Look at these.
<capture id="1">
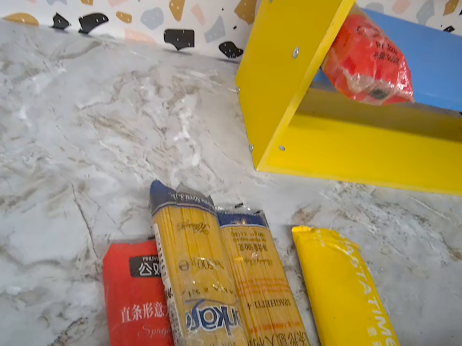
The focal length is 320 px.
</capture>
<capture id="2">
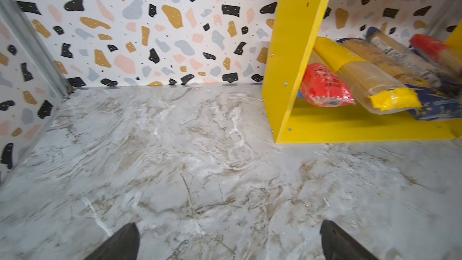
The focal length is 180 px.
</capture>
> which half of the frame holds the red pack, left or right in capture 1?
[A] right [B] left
[B]
